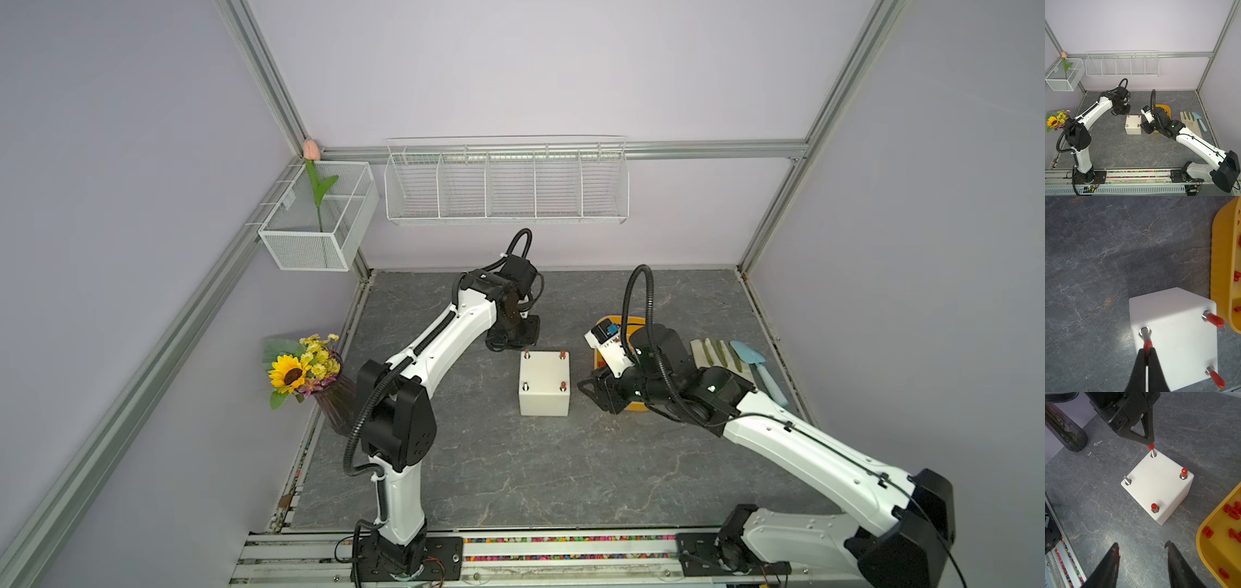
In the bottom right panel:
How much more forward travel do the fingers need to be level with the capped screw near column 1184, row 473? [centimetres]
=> 12.4 cm.
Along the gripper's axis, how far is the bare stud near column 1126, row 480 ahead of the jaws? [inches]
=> The bare stud near column 1126, row 480: 5.7 in.
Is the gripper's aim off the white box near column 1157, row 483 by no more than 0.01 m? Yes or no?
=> no
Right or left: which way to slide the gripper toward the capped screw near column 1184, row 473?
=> For the capped screw near column 1184, row 473, it's right.
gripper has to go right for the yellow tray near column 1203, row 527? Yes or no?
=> yes
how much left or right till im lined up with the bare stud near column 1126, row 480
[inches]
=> It comes to 1.3 in left.
